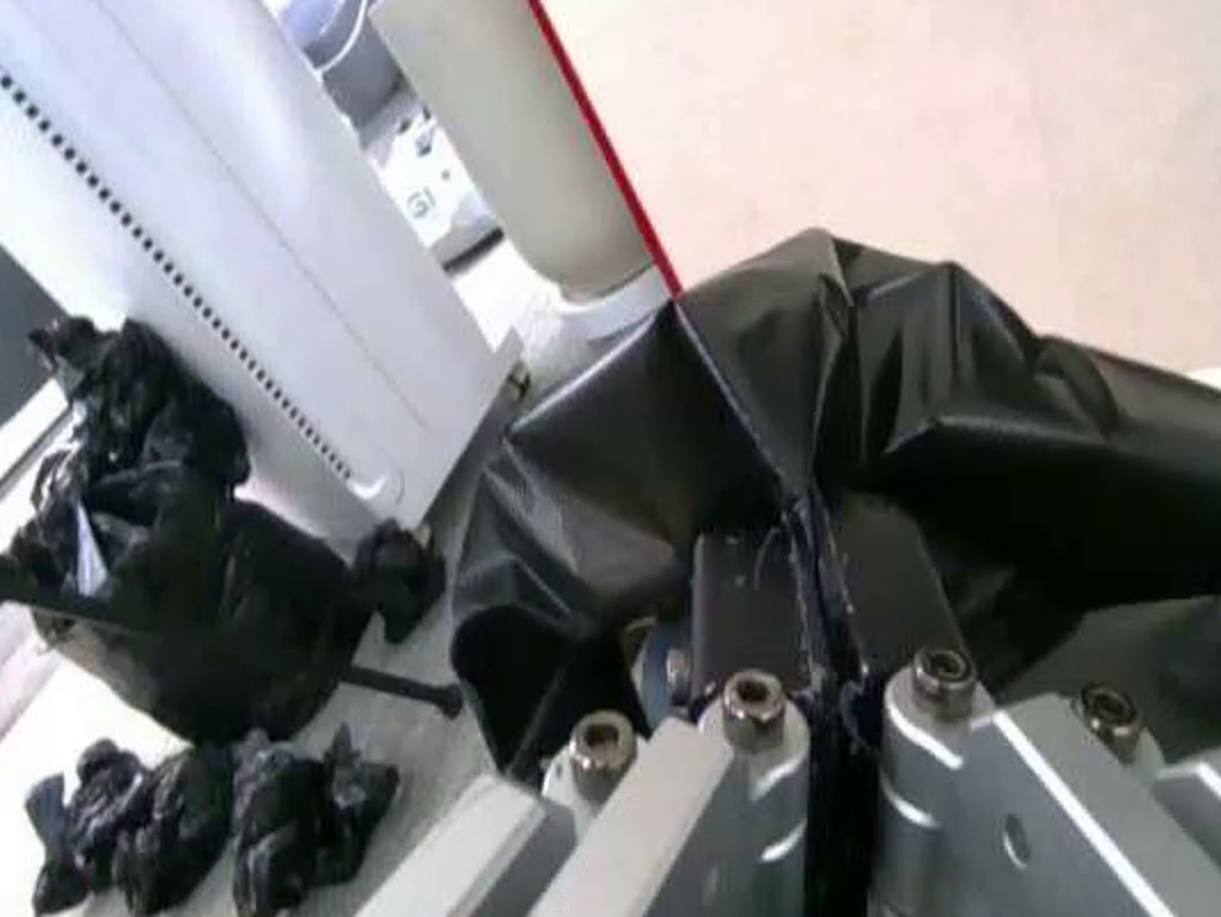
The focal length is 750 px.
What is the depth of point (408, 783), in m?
0.884
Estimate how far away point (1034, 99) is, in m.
0.458
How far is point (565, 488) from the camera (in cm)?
14.9
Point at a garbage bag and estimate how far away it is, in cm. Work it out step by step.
Pixel: (307, 815)
Edges: (234, 825), (376, 825)
Size in pixels = 376 − 234 = 142 px
Physical size ≈ 15.3 cm
Distance from the camera = focal length × physical size ÷ size in pixels = 750 × 15.3 ÷ 142 = 80.8 cm
